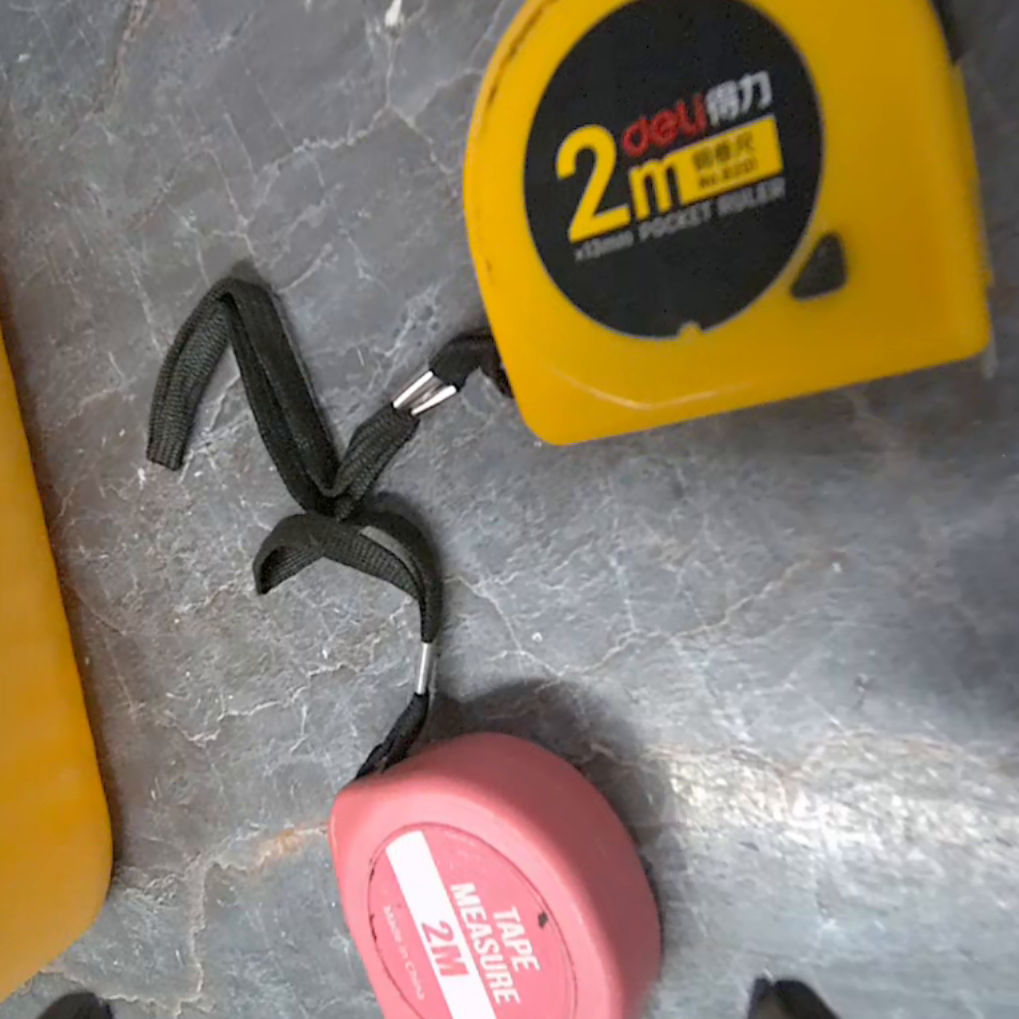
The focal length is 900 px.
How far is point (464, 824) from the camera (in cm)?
15.4
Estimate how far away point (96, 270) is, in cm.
20.6
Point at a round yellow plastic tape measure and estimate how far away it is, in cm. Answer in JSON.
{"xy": [723, 154], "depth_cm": 10.0}
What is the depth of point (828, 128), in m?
0.09
